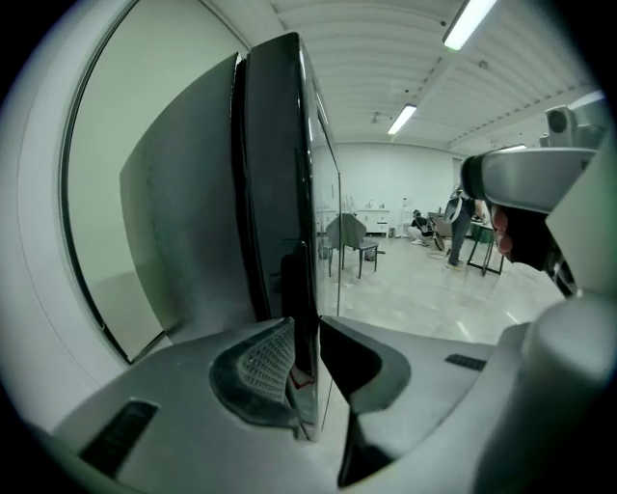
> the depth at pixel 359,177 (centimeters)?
I'd say 353 cm.
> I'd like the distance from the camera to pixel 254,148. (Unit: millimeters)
It's about 94 mm away.
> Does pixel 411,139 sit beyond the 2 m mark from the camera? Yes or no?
Yes
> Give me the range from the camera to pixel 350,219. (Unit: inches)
Pixel 350,219 sits about 62 in away.
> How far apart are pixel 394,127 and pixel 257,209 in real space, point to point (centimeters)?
Best guess: 373 cm.
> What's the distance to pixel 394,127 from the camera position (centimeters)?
It's roughly 224 cm from the lens.
